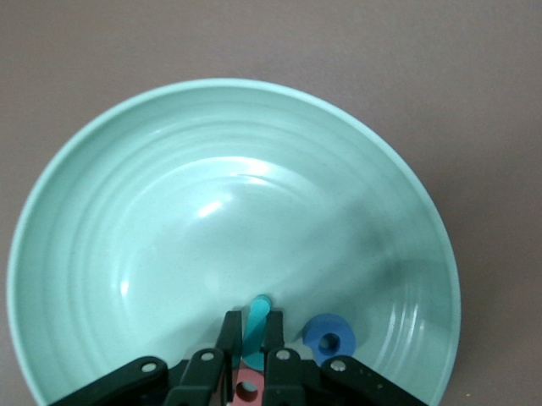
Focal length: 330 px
Roughly how far is the spot at pixel 246,142 from the green plate at 168,212 in the actual scene? Answer in inches.
Answer:
2.0
For this image, determine the depth of the green plate at 168,212. Answer in inches.
Answer:
6.3
Depth reading at the spot at pixel 129,215? Answer in inches.
Answer:
6.3
Please verify whether the lens is less than 3 inches from the spot at pixel 116,274. Answer yes or no.
Answer:
No.
please estimate depth for the spot at pixel 257,362
Answer in inches.
Answer:
5.9
I'd like to know the distance between the spot at pixel 47,339 and the spot at pixel 75,238. Answer in inches.
Answer:
1.9
Determine the distance from the spot at pixel 221,191 to the spot at pixel 116,274. Answer in inches.
Answer:
2.7
distance from camera to the spot at pixel 246,142? Answer in inches.
Answer:
5.9
